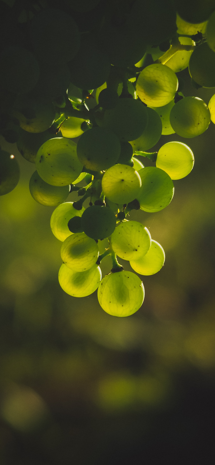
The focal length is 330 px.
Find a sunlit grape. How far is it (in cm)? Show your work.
Position in the image: (121, 293)
Edges: (100, 304), (142, 283)
Apparent size = sqrt((142 - 100)^2 + (304 - 283)^2) = 47 px
True size ≈ 1.6 cm
Depth = focal length * true size / apparent size = 330 * 1.6 / 47 = 11.2 cm
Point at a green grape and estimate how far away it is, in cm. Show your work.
Position in the image: (54, 36)
Edges: (45, 9), (63, 62)
Apparent size = sqrt((63 - 45)^2 + (62 - 9)^2) = 56 px
True size ≈ 1.5 cm
Depth = focal length * true size / apparent size = 330 * 1.5 / 56 = 8.8 cm
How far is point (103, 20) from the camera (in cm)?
9.4
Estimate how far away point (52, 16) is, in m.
0.084
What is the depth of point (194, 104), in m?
0.105
